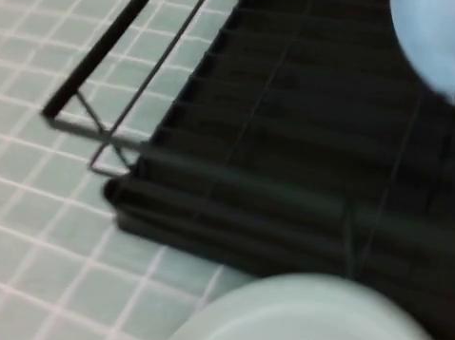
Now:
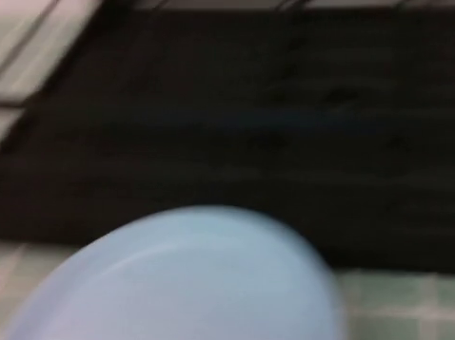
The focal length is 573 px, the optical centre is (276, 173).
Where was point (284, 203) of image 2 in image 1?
[417, 277]
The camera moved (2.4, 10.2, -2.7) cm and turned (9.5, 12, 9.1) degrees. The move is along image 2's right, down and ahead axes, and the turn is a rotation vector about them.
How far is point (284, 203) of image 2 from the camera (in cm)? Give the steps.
In image 1: (417, 277)
Lens distortion: small
Without the rotation = (417, 277) rotated by (-9.5, -12, -9.1) degrees = (320, 359)
Disparity in y = 359 - 203 = 156 px
Pixels from centre = 359 - 173 = 186 px
Depth = (focal length * move down - pixels from centre * move ahead) / disparity = (573 * 10.2 - 186 * (-2.7)) / 156 = (5844.6 - (-502.2)) / 156 = 6346.8 / 156 = 40.7 cm
